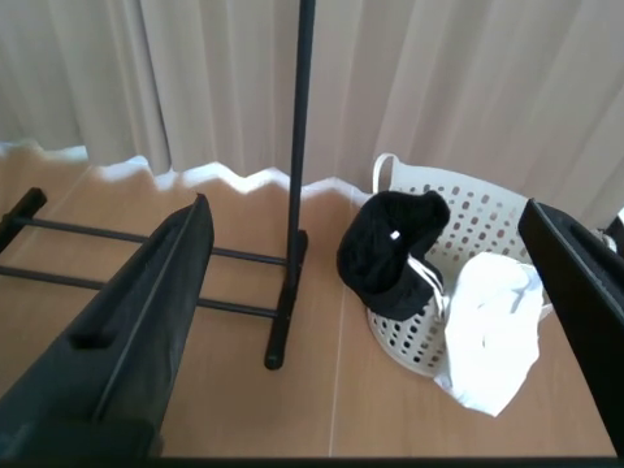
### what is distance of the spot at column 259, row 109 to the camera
47.6 in

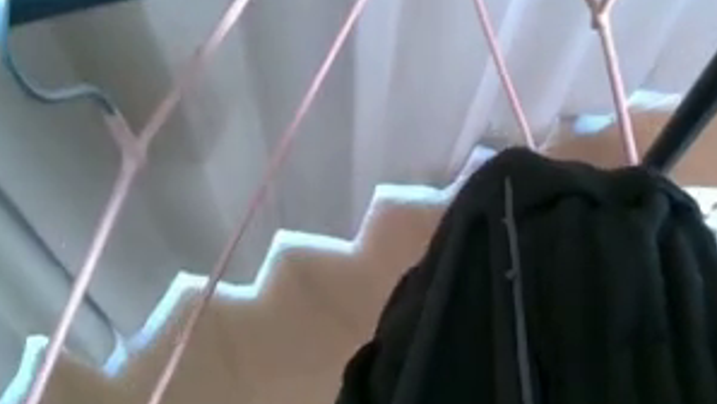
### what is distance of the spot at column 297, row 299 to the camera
56.0 in

